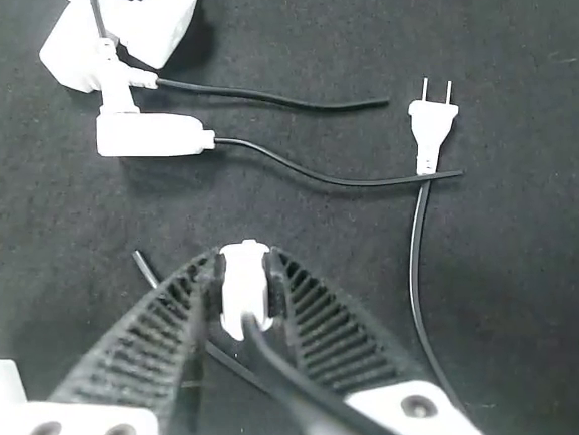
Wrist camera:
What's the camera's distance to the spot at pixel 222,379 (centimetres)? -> Approximately 21.9 centimetres.
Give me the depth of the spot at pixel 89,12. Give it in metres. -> The depth is 0.236 metres.
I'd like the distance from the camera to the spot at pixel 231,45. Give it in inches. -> It's about 10.4 inches away.
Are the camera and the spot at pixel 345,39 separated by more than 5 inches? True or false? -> True
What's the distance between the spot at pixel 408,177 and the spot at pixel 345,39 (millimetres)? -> That's roughly 91 millimetres.
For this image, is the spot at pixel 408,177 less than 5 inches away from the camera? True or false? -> False
